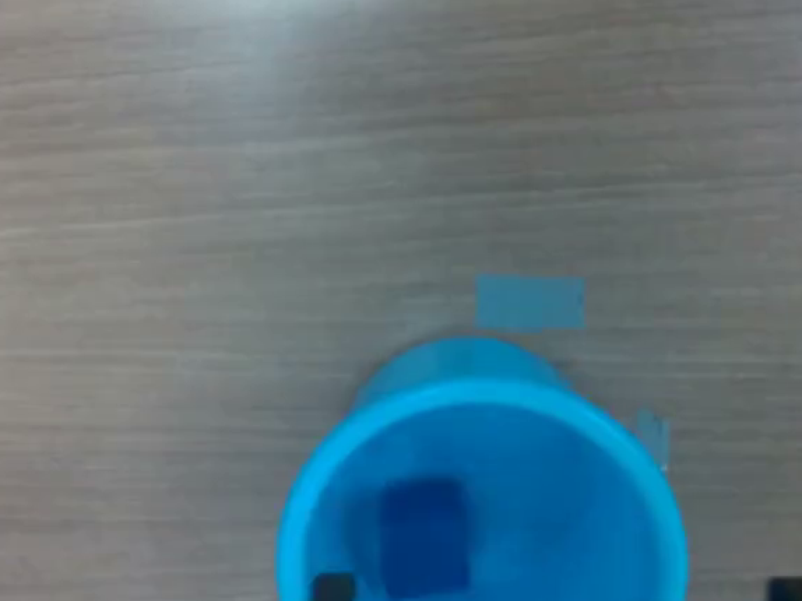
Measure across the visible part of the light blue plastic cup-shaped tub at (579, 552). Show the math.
Actual size ~ 9.0 cm
Opposite edges: (292, 490), (669, 490)
Apparent size = 669 - 292 = 377 px
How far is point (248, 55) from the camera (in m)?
0.258
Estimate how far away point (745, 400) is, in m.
0.273
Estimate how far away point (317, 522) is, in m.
0.233
